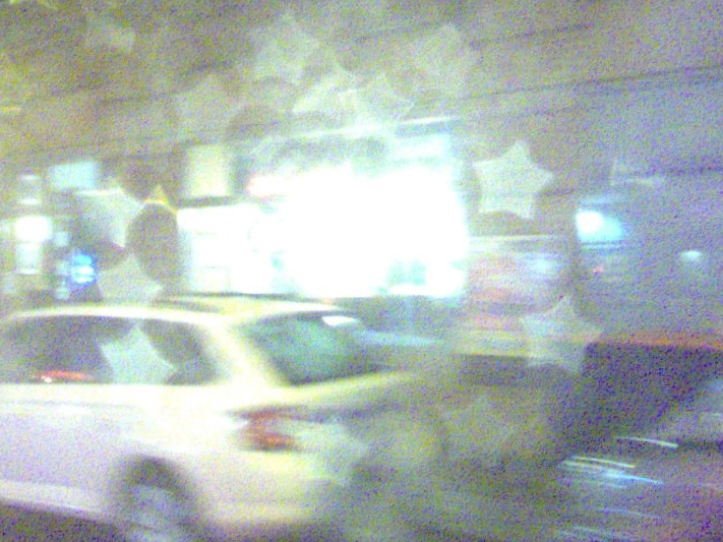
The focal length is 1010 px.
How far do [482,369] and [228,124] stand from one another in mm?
3885

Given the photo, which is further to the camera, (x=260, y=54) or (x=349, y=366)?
(x=260, y=54)

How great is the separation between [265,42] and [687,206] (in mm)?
4654

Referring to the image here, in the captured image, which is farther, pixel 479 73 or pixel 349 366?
pixel 479 73

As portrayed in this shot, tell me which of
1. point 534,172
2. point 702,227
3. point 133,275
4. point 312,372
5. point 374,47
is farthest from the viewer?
point 133,275

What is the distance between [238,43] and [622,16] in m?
4.13

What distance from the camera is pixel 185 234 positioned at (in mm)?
11451

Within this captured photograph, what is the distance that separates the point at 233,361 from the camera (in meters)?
5.24

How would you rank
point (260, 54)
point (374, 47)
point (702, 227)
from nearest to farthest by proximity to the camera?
point (702, 227)
point (374, 47)
point (260, 54)

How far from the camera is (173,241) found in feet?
37.9

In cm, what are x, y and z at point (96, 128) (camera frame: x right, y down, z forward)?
(-328, -171, 1219)

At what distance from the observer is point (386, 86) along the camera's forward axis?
33.0ft

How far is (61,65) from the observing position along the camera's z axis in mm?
12452

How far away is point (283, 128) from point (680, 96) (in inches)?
155

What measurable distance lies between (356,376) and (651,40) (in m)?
4.75

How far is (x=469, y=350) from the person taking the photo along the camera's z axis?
30.6 feet

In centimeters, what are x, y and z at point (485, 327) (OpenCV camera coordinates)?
(104, 48, 905)

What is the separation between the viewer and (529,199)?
9.23 metres

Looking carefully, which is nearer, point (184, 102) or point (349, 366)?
point (349, 366)

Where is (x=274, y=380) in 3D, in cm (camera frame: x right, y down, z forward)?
(-45, 54, 512)

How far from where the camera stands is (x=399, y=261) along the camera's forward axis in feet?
51.2

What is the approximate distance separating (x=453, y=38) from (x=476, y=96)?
2.13ft

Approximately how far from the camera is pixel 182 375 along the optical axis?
5.37 metres
